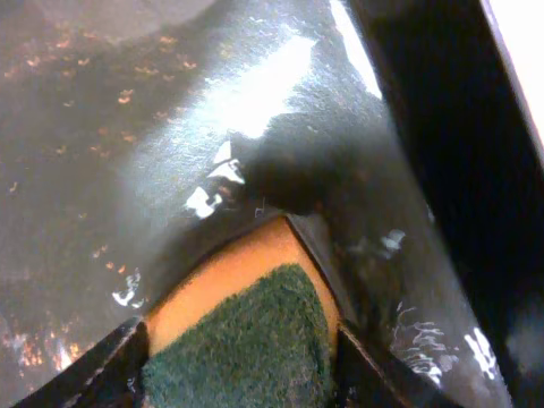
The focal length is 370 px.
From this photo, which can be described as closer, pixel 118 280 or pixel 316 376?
pixel 316 376

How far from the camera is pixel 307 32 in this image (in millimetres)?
99

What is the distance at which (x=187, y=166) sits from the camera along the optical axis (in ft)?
0.343

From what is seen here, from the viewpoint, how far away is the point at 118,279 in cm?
11.0

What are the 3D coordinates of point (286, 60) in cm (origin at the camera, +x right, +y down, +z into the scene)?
(0.4, -3.9, 10.0)

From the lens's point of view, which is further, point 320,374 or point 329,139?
point 329,139

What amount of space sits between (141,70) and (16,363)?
0.104 meters

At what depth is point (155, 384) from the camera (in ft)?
0.253

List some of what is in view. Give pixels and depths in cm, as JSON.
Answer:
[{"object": "glossy black tray", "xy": [105, 135], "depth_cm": 10.4}]

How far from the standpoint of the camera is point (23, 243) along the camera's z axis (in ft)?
0.358

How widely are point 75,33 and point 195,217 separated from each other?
0.208 ft

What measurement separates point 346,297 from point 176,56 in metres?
0.083

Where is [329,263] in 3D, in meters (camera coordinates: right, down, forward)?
(0.016, 0.017, 0.105)

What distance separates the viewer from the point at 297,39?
0.326ft

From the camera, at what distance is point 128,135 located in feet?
0.341

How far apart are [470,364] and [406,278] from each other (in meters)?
0.030

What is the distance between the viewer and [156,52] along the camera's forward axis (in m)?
0.101
